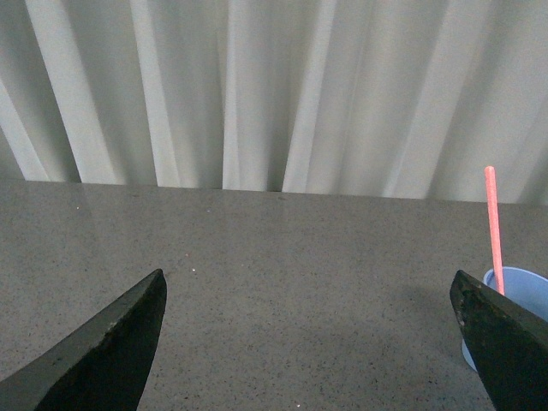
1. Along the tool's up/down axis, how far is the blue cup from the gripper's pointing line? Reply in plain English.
I'd say 174 millimetres down.
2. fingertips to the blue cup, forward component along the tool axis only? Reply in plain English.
Roughly 185 millimetres ahead of the tips.
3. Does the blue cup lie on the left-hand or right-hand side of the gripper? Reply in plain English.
Right!
